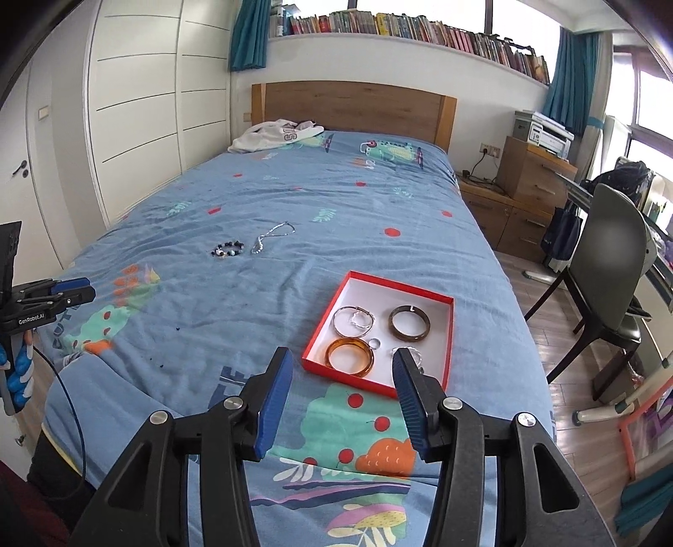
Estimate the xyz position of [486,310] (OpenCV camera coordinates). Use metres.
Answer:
(0.291, 0.048, 0.468)

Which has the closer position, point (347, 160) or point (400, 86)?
point (347, 160)

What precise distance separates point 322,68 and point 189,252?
69.68 inches

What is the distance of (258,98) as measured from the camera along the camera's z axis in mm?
1581

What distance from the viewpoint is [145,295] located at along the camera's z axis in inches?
17.46

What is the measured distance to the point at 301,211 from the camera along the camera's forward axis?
0.735m

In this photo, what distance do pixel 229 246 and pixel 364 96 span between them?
1614 mm

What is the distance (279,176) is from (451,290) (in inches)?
33.02

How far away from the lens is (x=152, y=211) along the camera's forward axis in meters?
0.746

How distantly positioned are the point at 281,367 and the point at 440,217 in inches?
33.28

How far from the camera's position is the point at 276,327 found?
1.341 ft

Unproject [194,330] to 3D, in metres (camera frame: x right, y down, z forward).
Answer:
(-0.259, 0.076, 0.397)

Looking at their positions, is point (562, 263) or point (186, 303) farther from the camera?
point (562, 263)

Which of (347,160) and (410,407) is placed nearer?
(410,407)

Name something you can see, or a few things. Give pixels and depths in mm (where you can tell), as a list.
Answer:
- small ring [374,344]
- silver chain necklace [276,231]
- orange bangle [350,356]
- printer [540,134]: 1130 mm
- brown bangle [409,322]
- dark beaded bracelet [227,249]

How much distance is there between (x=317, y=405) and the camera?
31.8cm

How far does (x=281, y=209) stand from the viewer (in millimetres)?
735

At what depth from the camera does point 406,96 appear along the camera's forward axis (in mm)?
1427
